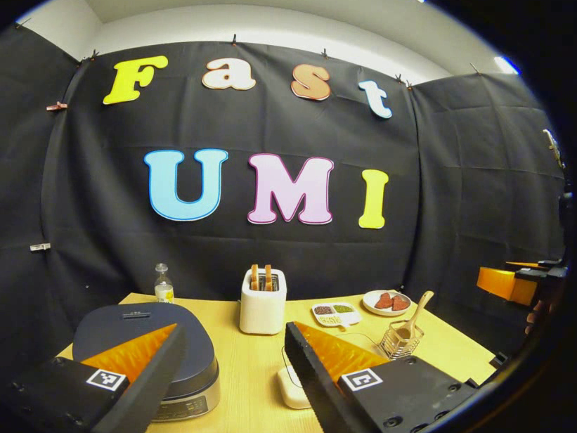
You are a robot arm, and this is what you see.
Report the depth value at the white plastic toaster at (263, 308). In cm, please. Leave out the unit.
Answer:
54.8
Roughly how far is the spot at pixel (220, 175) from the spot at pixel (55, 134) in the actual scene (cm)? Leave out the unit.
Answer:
83.9
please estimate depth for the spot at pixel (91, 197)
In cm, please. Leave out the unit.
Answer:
63.1
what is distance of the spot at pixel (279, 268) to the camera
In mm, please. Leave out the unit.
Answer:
851
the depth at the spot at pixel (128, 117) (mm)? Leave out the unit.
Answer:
680
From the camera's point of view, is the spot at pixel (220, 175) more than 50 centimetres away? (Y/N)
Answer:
Y
